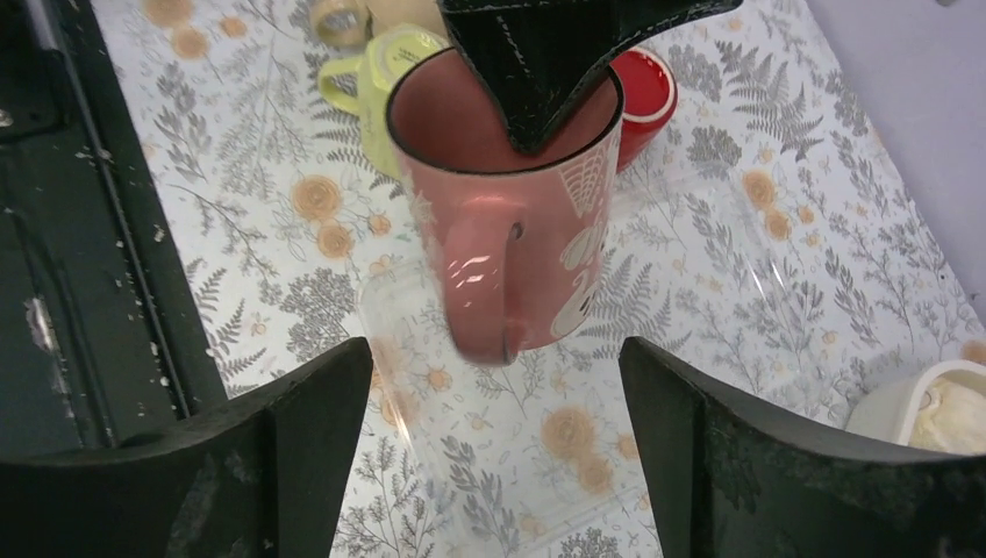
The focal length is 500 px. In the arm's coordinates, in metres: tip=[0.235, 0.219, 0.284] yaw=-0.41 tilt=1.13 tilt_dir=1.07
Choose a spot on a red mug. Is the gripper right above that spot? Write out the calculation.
Red mug: pixel (638, 64)
Going straight down, the gripper lands at: (493, 347)
Gap right in the image ≈ 0.153 m
Gap up in the image ≈ 0.256 m
Image right, in the arm's axes = (cos(yaw), sin(yaw)) = (cos(-0.41), sin(-0.41)) = (0.917, -0.399)
Image up, in the arm's axes = (-sin(yaw), cos(yaw)) = (0.399, 0.917)
Move = gap right × image right + gap up × image up = 0.153 × (0.917, -0.399) + 0.256 × (0.399, 0.917) = (0.242, 0.174) m
Target = tip + move = (0.235, 0.219) + (0.242, 0.174) = (0.477, 0.393) m
Length of the move = √(0.242² + 0.174²) = 0.298 m
Lined up (within 0.02 m)? 0.298 ≥ 0.02, so no
